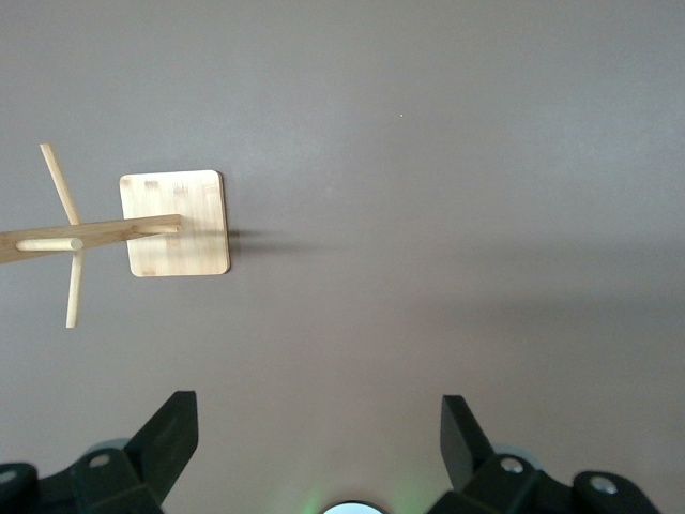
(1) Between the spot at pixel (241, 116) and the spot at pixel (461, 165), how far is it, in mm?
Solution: approximately 333 millimeters
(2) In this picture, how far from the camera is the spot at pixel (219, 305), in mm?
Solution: approximately 666 millimeters
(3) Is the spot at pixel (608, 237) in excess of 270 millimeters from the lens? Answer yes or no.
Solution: yes
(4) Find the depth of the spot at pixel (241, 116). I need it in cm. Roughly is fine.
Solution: approximately 62 centimeters
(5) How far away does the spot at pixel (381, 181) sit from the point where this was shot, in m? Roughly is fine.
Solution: approximately 0.61 meters
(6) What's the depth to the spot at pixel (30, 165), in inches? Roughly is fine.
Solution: approximately 26 inches
